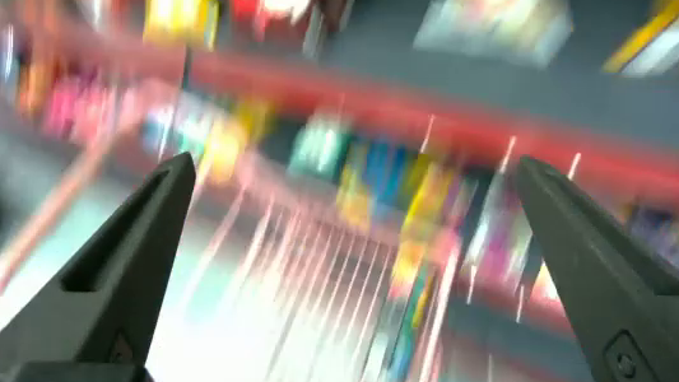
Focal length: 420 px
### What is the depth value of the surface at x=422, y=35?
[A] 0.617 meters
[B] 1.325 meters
[A] 0.617 meters

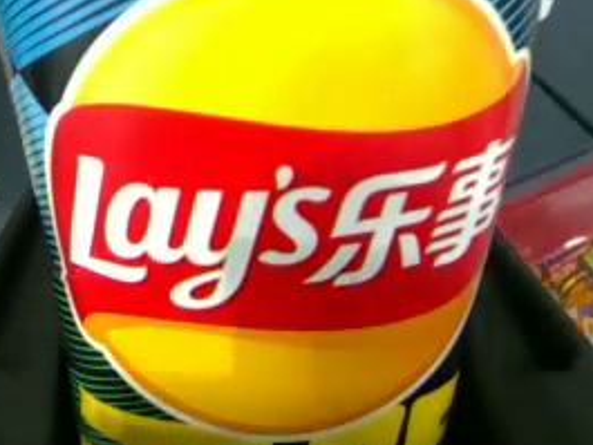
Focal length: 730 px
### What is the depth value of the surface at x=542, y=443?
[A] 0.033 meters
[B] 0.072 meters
[B] 0.072 meters

